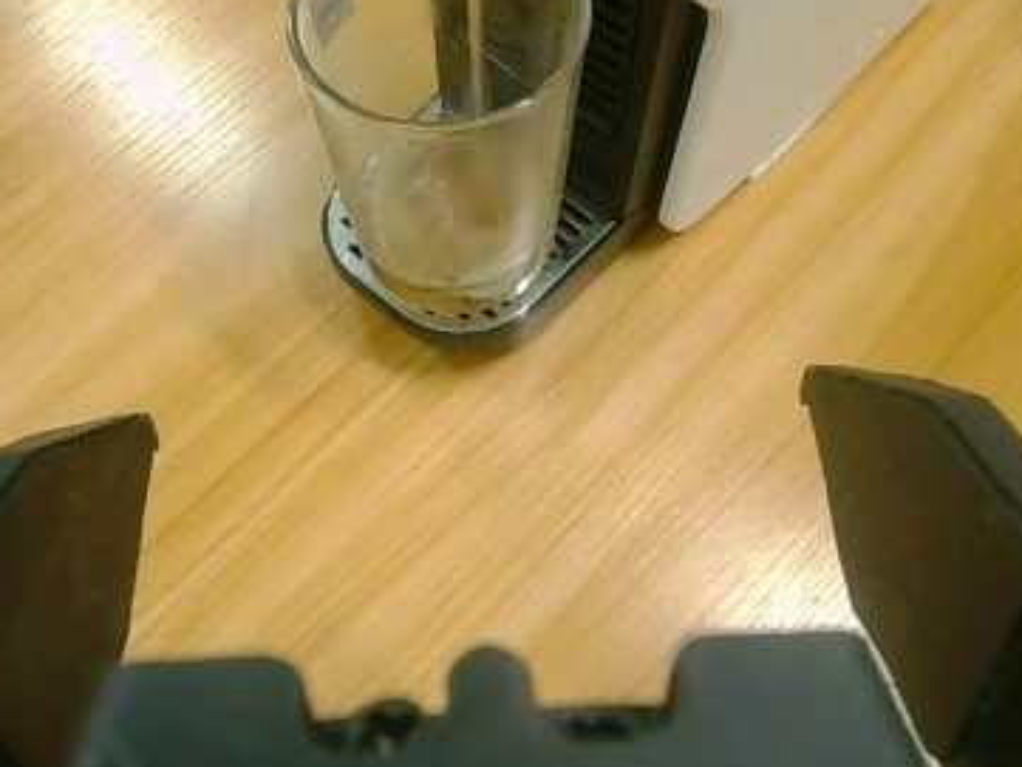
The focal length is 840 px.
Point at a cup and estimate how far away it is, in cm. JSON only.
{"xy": [437, 210], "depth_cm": 22.2}
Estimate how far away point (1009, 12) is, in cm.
34.2
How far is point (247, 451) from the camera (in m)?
0.281
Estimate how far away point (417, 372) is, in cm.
29.0
